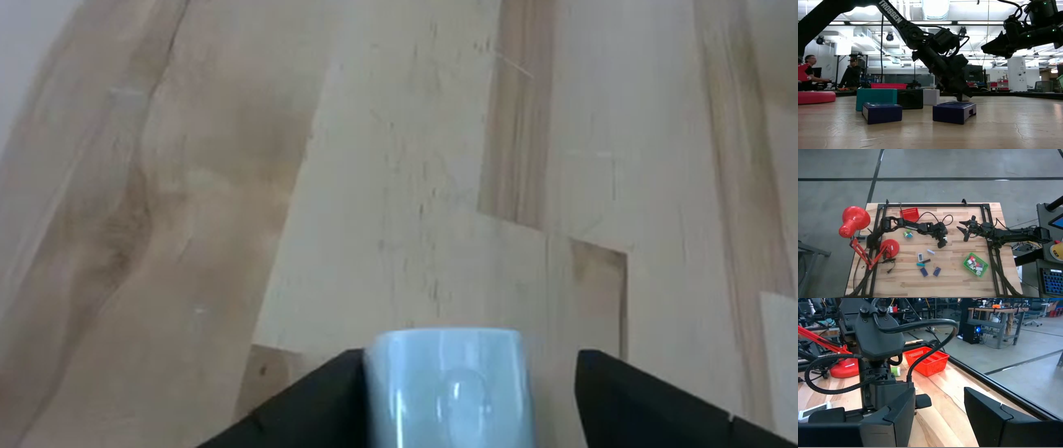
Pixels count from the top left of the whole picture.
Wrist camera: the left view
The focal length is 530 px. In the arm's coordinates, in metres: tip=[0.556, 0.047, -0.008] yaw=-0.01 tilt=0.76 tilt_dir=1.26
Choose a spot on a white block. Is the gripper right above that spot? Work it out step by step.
White block: at (445, 422)
Going straight down, the gripper lands at: (475, 368)
Offset right in the picture ≈ -0.012 m
Offset up in the picture ≈ -0.012 m
Picture right, in the arm's axes = (cos(yaw), sin(yaw)) = (cos(-0.01), sin(-0.01)) = (1.000, -0.010)
Picture up, in the arm's axes = (-sin(yaw), cos(yaw)) = (0.010, 1.000)
Move = offset right * picture right + offset up * picture up = -0.012 * (1.000, -0.010) + (-0.012) * (0.010, 1.000) = (-0.012, -0.012) m
New position = tip + move = (0.556, 0.047) + (-0.012, -0.012) = (0.544, 0.035) m
Length of the move = sqrt((-0.012)^2 + (-0.012)^2) = 0.017 m
Lined up (within 0.02 m)? 0.017 < 0.02, so yes
